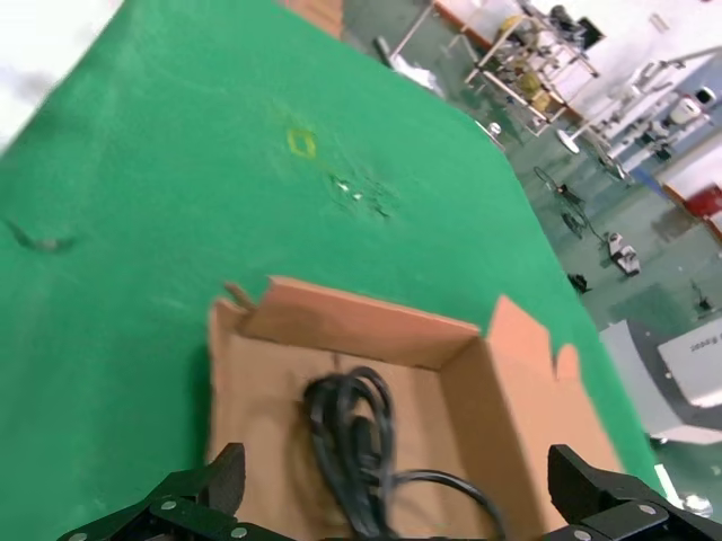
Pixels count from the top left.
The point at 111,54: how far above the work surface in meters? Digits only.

0.020

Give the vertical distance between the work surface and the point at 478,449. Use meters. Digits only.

0.017

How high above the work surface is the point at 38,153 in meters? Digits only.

0.016

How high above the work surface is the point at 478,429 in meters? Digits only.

0.022

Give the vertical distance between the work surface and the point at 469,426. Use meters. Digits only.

0.016

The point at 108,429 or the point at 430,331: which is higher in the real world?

point at 430,331

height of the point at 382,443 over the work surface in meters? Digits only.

0.035

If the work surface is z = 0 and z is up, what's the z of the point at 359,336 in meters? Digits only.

0.023

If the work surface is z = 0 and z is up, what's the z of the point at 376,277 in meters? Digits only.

0.000

